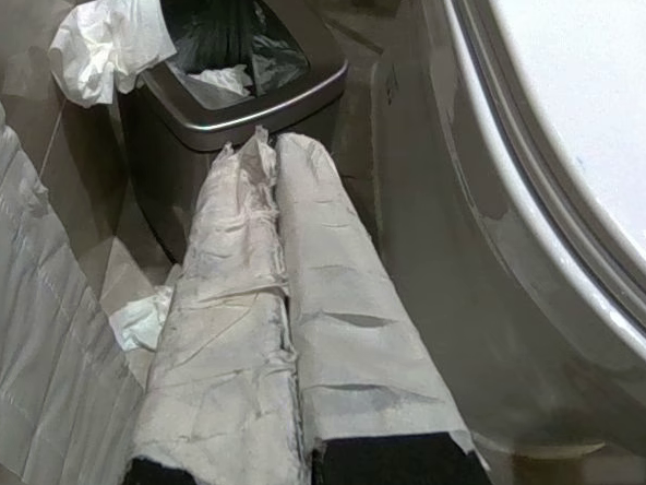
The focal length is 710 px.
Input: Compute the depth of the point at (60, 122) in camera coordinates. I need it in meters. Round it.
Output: 0.61
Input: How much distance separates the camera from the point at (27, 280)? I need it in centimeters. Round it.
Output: 28
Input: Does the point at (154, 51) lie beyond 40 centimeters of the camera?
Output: Yep.
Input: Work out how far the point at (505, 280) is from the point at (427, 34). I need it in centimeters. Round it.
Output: 19
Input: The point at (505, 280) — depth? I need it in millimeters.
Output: 485
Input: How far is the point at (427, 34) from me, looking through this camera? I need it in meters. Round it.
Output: 0.53
